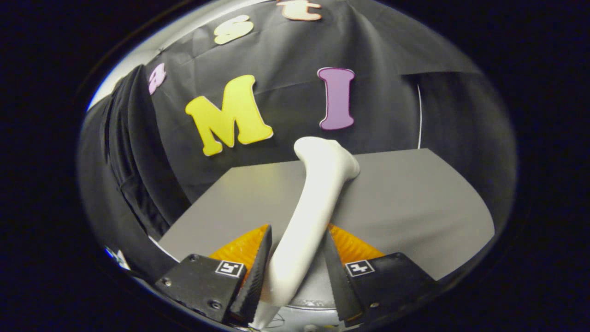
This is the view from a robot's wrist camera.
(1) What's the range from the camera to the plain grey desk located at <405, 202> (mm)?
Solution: 145 mm
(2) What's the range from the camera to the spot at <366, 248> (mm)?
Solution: 90 mm
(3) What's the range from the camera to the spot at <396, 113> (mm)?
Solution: 455 mm
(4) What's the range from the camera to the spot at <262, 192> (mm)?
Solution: 243 mm
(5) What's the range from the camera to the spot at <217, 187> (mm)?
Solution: 298 mm
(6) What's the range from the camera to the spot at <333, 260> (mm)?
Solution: 89 mm
